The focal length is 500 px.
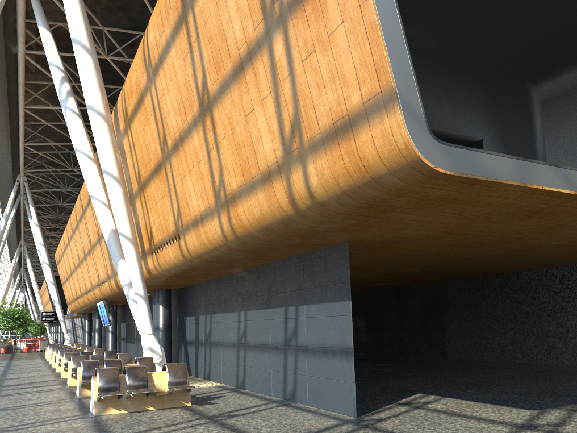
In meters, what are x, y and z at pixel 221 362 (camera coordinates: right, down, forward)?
(-1.90, 4.12, 13.85)

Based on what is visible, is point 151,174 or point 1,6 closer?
point 151,174

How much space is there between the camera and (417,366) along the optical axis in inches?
667

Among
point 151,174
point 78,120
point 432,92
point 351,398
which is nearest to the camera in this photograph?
point 351,398

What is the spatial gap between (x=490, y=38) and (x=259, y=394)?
10.5 m

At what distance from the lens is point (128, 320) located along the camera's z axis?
26632 mm

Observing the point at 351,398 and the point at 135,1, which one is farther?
the point at 135,1

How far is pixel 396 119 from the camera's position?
4953mm

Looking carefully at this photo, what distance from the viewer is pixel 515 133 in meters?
15.1

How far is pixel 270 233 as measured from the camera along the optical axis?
26.6 feet

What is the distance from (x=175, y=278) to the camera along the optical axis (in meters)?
14.5

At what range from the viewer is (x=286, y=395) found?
1035cm

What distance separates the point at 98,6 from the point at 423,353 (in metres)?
22.5

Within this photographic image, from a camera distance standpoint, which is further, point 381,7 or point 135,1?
point 135,1

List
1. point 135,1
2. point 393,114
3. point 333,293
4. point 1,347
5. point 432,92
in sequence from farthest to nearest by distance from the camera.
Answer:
point 1,347, point 135,1, point 432,92, point 333,293, point 393,114

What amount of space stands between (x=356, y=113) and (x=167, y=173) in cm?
679

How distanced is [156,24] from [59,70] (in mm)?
9046

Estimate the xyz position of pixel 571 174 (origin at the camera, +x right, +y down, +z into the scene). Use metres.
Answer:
(3.35, -0.49, 6.01)

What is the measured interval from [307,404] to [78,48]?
10667 millimetres

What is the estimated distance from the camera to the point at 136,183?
1375 cm

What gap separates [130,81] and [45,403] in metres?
7.76

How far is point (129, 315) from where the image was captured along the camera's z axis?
86.1ft

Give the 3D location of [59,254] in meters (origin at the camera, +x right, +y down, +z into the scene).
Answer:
(-16.63, 2.75, 36.27)
